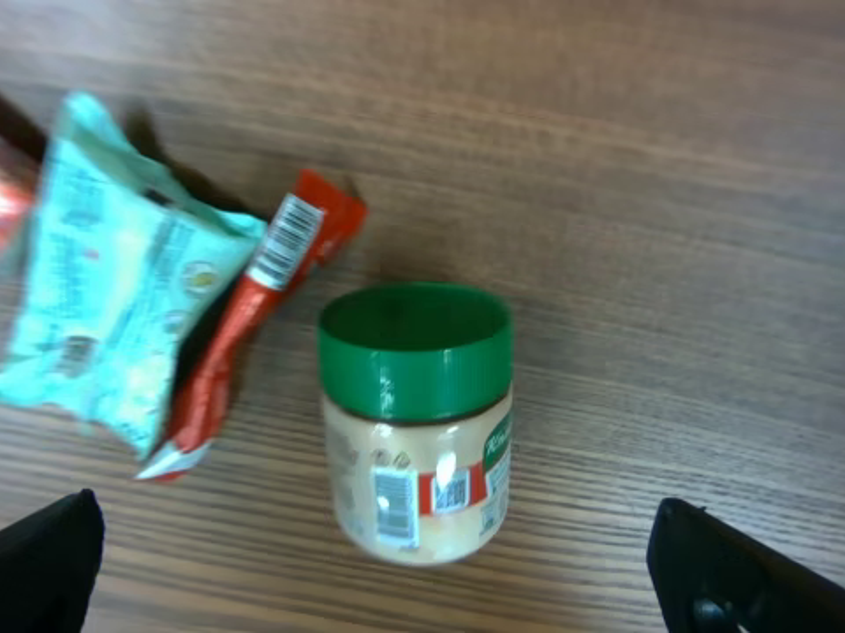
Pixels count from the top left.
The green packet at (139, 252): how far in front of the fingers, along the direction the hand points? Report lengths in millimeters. about 107 mm
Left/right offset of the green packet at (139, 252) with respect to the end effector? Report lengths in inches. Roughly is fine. 3 in left
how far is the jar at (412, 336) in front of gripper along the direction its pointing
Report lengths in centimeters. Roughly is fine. about 8 cm
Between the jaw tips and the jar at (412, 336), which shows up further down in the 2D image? the jaw tips
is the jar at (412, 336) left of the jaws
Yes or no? no
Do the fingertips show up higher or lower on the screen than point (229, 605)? higher
